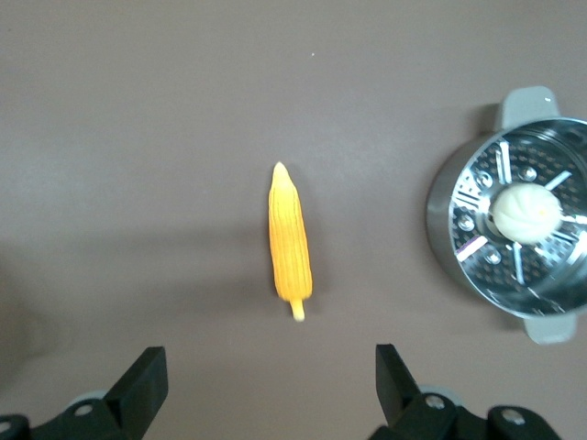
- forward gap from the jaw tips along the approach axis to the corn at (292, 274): 11.3 in.
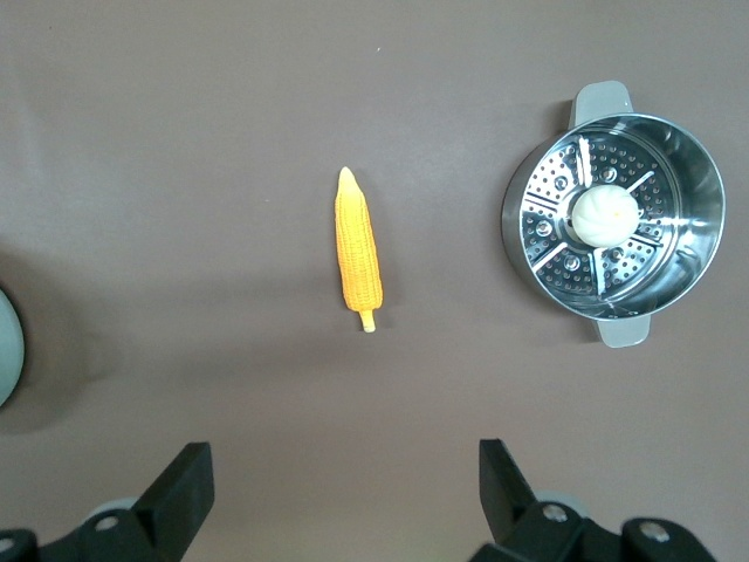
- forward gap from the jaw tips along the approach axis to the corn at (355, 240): 15.8 in.
